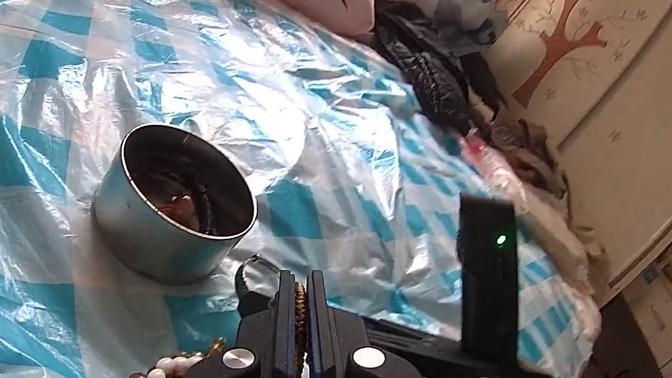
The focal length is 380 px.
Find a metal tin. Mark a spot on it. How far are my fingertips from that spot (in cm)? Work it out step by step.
Where the fingertips would meet: at (292, 286), depth ≈ 13.1 cm
Metal tin: at (142, 237), depth ≈ 19.7 cm
Forward = object depth − fingertip depth = 19.7 − 13.1 = 6.6 cm
Right of the fingertips ≈ -8.2 cm
Down from the fingertips ≈ -0.7 cm
Total distance = √(forward² + right² + down²) = √(6.6² + (-8.2)² + (-0.7)²) = 10.5 cm
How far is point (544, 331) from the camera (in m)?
0.49
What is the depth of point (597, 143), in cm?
121.8
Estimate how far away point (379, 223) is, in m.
0.40
